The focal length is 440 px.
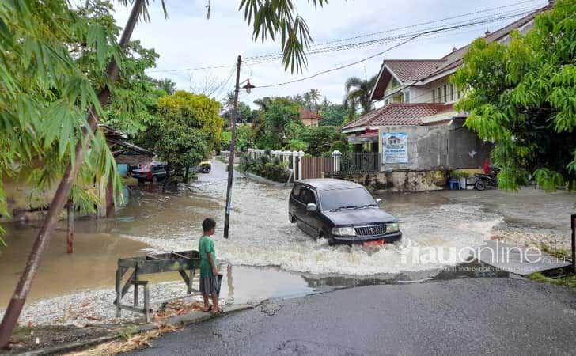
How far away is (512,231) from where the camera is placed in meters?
12.4

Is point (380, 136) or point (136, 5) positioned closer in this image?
point (136, 5)

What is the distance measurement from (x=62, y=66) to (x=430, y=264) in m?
7.78

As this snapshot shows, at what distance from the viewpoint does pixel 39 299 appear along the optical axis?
7434 millimetres

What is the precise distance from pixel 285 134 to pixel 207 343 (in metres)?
33.9

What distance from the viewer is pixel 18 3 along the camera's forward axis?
10.7 feet

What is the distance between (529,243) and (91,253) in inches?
422

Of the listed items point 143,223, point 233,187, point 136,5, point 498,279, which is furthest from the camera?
point 233,187

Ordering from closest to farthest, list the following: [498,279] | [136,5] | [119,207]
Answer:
[136,5] → [498,279] → [119,207]

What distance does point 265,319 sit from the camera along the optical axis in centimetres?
619

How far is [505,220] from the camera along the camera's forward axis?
14.2 m

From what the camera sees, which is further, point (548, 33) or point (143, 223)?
point (143, 223)

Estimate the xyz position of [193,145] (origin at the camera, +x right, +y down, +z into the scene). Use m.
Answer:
(-5.21, -1.81, 24.44)

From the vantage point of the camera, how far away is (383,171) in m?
23.5

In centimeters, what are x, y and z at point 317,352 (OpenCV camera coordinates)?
(33, 197, 500)

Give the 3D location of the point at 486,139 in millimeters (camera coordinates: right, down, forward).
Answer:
(2921, -563, 6512)

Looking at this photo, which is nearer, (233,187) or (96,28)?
(96,28)

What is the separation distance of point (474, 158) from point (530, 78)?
20.3 m

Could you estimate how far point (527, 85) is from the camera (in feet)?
19.5

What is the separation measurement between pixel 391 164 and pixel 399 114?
438cm

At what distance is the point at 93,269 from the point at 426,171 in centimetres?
1841

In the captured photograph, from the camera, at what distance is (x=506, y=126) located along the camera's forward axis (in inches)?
247

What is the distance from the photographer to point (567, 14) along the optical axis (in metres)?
5.97
